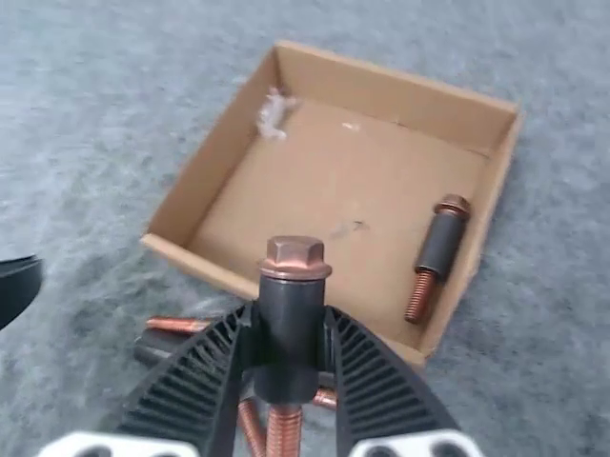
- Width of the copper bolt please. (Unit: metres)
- I'd put it at 0.015 m.
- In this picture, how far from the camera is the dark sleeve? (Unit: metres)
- Roughly 0.115 m.
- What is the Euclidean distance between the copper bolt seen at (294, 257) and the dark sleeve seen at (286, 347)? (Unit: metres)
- My estimate is 0.024 m.
